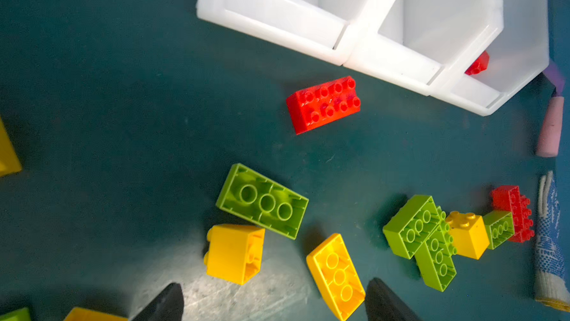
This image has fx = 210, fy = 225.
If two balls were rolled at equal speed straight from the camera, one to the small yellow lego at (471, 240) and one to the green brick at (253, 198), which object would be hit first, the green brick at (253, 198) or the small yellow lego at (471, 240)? the green brick
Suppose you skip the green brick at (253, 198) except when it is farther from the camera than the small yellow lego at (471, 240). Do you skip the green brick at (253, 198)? yes
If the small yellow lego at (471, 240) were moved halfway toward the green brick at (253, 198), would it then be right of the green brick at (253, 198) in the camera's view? yes
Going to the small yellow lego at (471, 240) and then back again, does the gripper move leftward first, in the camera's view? no
